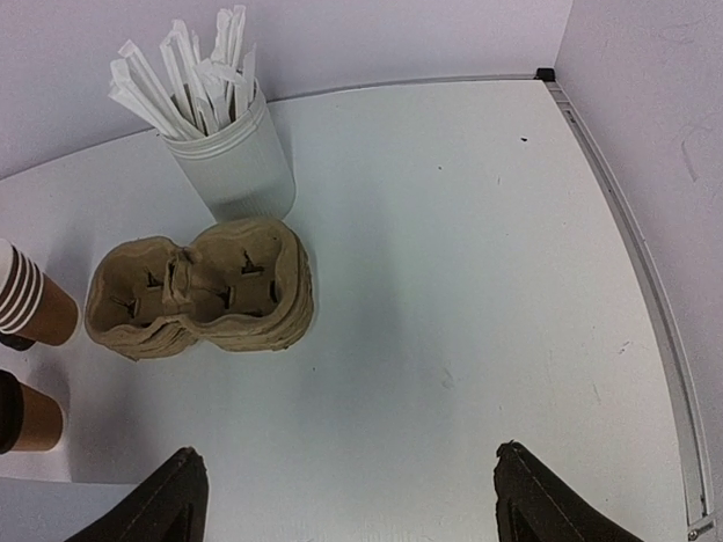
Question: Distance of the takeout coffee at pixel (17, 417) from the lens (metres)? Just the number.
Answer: 0.265

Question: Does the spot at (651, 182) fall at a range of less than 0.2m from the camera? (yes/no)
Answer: No

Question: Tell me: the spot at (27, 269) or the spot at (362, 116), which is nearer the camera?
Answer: spot at (27, 269)

